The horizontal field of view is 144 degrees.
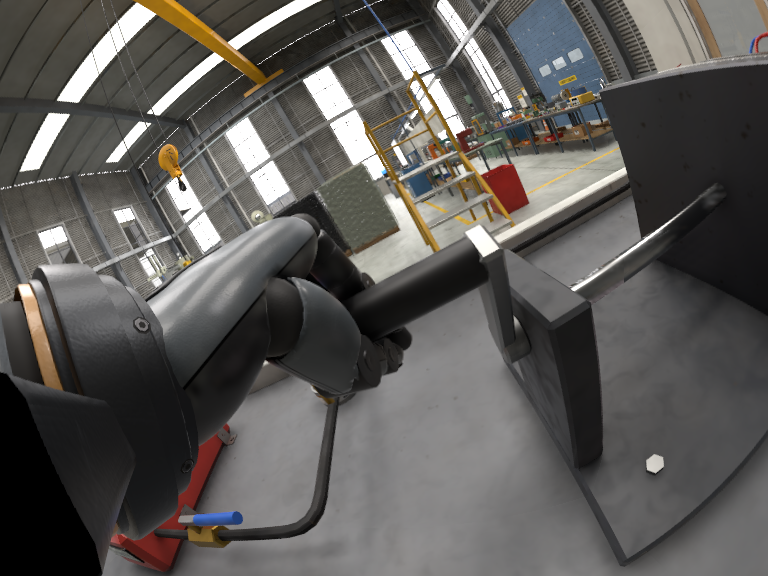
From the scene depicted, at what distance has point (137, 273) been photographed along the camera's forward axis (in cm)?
1279.2

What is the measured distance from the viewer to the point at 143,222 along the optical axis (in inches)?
568.86

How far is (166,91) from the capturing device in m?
10.124

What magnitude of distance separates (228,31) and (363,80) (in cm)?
785.7

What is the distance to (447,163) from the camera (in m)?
3.763

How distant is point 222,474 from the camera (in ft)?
1.560

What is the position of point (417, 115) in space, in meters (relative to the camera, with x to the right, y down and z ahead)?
(1.862, -9.589, 15.099)

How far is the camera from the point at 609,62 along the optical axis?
199.73 inches

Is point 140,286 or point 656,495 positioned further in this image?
point 140,286

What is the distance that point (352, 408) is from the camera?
49.6cm

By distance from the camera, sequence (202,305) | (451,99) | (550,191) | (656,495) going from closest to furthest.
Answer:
(202,305) → (656,495) → (550,191) → (451,99)

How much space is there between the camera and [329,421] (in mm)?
383

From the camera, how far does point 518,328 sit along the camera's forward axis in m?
0.194

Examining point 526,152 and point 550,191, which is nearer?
point 550,191

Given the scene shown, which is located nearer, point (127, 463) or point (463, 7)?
point (127, 463)

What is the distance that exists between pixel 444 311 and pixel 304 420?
35.6 cm

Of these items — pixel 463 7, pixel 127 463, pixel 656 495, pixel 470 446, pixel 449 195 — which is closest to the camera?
pixel 127 463

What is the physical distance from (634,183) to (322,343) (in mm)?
456

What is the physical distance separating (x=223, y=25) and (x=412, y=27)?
392.28 inches

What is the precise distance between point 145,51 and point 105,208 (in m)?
9.192

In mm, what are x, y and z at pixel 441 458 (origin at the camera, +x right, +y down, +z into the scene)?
(68, 203, 321)

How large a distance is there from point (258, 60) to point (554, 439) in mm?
19775

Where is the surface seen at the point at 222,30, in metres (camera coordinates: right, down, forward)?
(-7.099, -11.319, 8.707)
